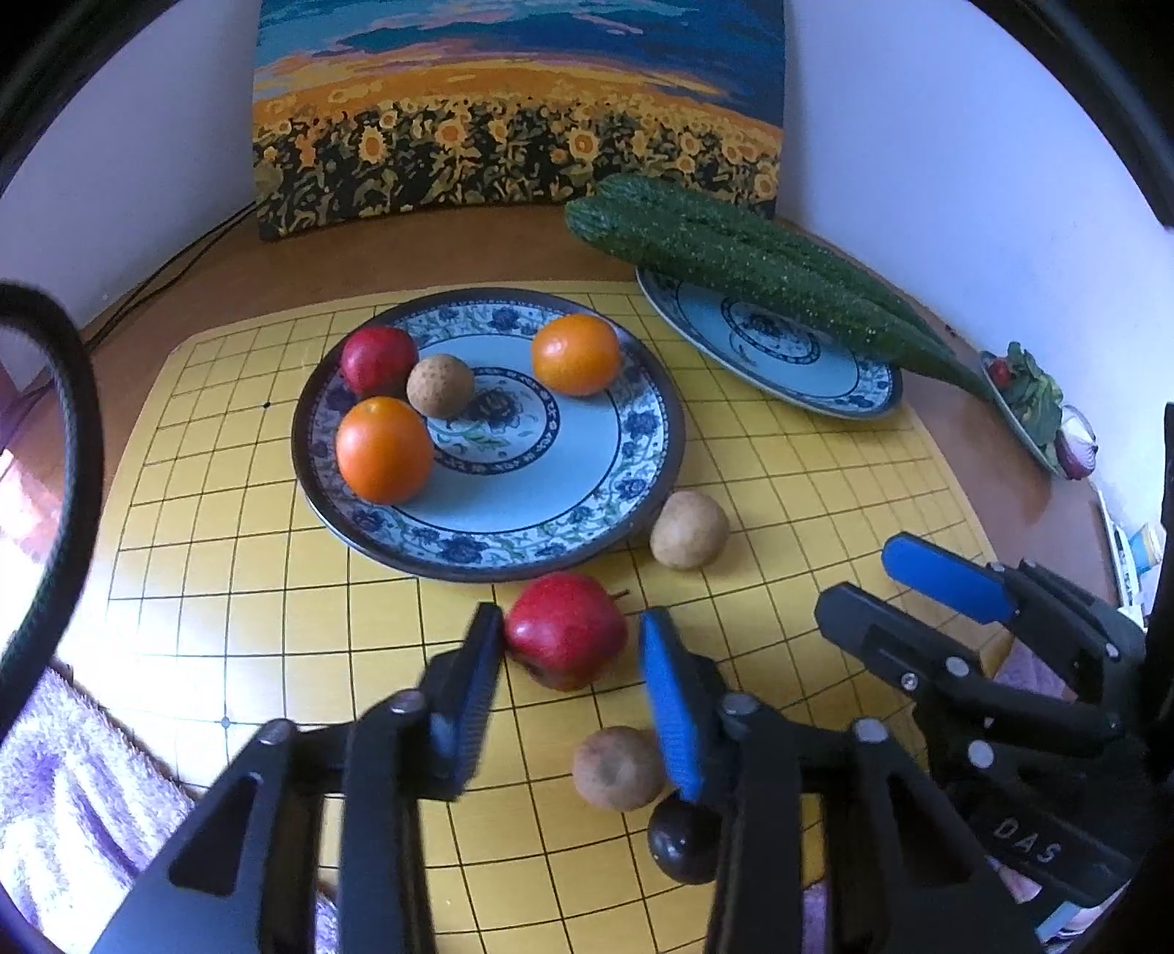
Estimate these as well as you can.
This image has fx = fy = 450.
Coming at the glossy red fruit at pixel (564, 627) from the side opposite the orange at pixel (381, 442): is that the right or left in the camera image?
(a) right
(b) left
a
Would shoving the orange at pixel (381, 442) rightward bring it closer to the middle of the picture?
(a) yes
(b) no
a
